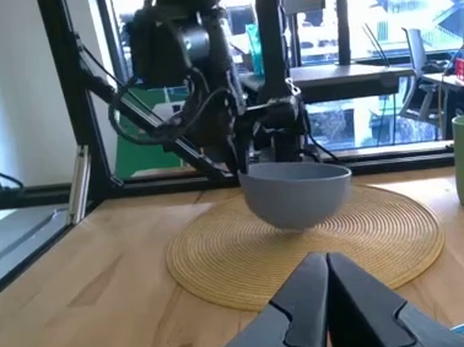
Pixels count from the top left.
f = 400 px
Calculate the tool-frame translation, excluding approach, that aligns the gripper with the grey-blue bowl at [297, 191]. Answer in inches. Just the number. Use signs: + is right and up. (-0.2, -3.8)
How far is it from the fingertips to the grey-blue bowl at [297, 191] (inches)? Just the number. 13.9
